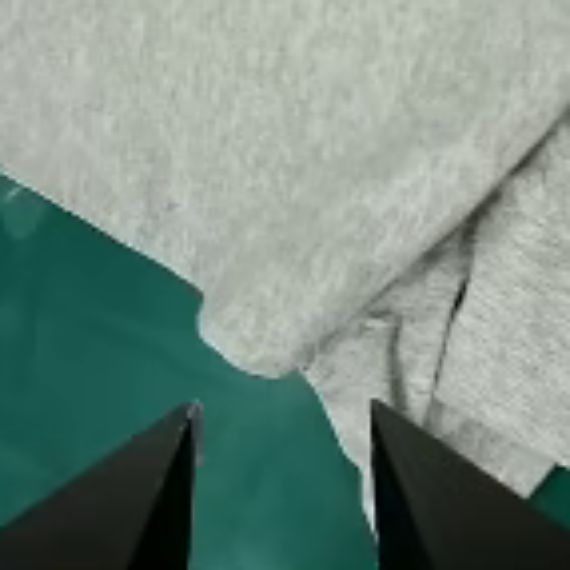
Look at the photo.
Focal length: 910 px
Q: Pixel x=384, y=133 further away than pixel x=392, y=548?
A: yes
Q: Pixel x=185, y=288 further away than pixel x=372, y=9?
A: yes
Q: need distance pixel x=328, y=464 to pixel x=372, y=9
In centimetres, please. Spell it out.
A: seventeen centimetres
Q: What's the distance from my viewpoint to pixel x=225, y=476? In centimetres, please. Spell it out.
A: thirty-seven centimetres
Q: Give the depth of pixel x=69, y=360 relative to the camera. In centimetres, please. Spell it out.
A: thirty-nine centimetres
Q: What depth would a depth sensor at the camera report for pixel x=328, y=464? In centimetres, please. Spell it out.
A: thirty-five centimetres
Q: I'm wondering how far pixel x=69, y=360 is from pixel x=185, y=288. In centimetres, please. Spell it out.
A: seven centimetres
